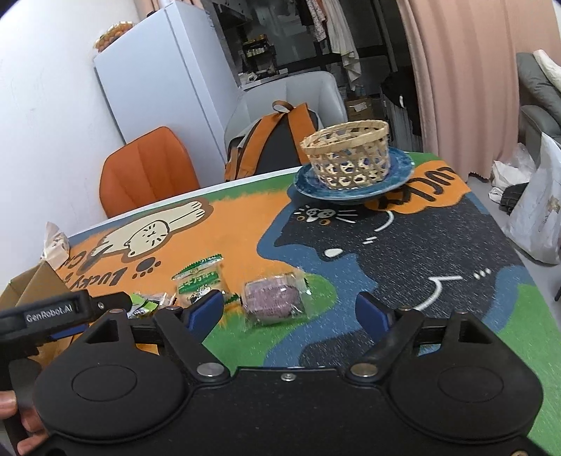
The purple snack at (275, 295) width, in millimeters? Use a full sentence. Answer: The breadth of the purple snack at (275, 295) is about 49 millimeters.
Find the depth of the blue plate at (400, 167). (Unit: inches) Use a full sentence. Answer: Along the camera's viewing axis, the blue plate at (400, 167) is 11.7 inches out.
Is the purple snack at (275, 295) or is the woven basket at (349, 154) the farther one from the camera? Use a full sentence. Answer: Of the purple snack at (275, 295) and the woven basket at (349, 154), the more distant from the viewpoint is the woven basket.
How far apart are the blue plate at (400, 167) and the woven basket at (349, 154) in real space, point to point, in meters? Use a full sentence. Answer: A string stretched from the blue plate at (400, 167) to the woven basket at (349, 154) would measure 0.079 meters.
